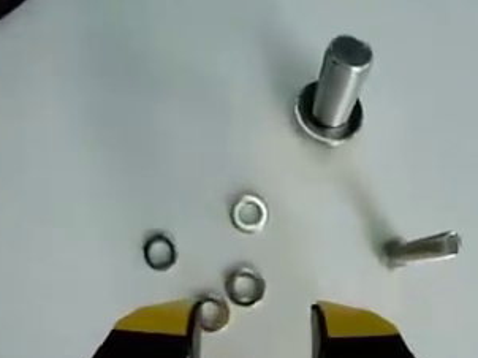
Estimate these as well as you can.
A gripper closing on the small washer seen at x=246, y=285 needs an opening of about 0.8 in.
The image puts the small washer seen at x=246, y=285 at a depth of 6.1 in.
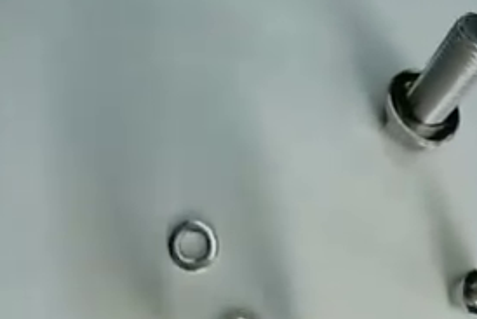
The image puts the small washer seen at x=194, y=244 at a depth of 5.5 in.
